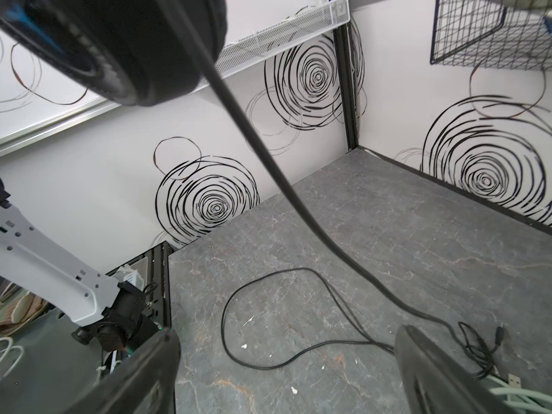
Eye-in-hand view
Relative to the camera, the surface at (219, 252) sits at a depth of 64.0cm.
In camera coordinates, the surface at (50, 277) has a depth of 34.3cm.
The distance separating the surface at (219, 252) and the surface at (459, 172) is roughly 64.6cm.
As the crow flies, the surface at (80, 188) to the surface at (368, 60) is 85.1cm.
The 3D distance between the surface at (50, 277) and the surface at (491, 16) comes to 72.5cm.
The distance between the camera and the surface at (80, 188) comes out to 61.0cm.
